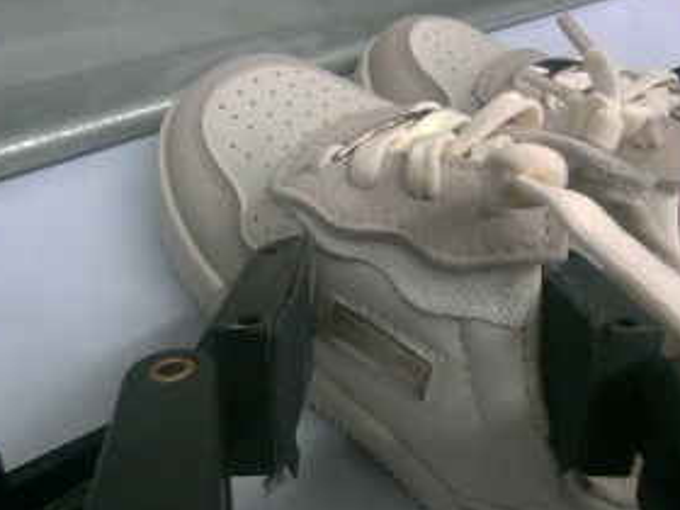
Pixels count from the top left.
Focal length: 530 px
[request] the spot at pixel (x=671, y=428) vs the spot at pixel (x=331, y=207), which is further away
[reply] spot at pixel (x=331, y=207)
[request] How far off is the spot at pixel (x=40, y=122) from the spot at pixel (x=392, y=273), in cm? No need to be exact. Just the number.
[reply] 12
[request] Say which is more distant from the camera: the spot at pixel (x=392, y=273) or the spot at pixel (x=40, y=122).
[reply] spot at pixel (x=40, y=122)
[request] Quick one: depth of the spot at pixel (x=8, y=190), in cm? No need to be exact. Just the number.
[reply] 14
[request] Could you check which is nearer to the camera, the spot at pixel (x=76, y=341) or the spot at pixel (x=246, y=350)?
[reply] spot at pixel (x=246, y=350)
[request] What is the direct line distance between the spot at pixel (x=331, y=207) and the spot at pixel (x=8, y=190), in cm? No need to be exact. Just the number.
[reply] 10
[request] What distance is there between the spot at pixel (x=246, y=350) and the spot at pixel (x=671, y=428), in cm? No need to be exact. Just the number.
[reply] 5
